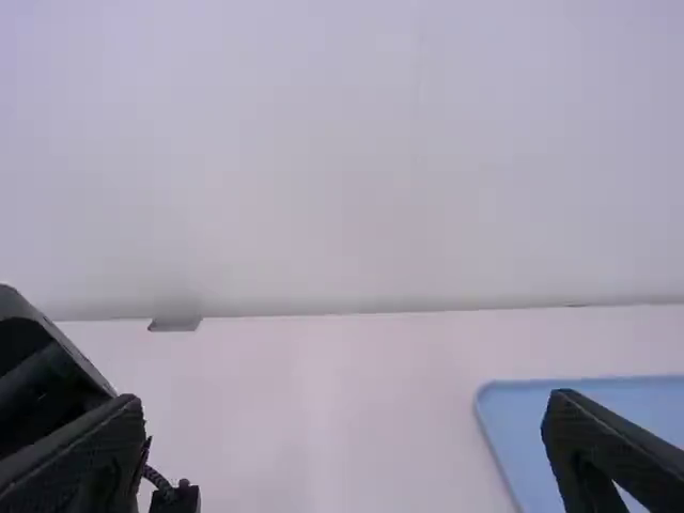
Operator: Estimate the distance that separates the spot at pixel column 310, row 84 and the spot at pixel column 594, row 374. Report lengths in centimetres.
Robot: 46.1cm.
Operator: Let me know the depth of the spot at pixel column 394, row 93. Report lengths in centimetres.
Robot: 48.7cm.
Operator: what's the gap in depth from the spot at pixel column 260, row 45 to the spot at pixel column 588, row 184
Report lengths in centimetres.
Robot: 8.7cm.
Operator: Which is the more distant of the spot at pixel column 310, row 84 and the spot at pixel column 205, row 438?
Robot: The spot at pixel column 310, row 84.
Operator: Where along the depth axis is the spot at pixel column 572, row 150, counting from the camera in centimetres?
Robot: 52.6cm.
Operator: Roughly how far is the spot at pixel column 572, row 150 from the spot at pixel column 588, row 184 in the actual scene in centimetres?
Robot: 5.5cm.
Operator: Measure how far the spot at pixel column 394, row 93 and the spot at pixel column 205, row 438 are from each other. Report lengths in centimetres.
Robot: 42.0cm.
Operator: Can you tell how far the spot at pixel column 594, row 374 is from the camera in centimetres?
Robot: 46.9cm.
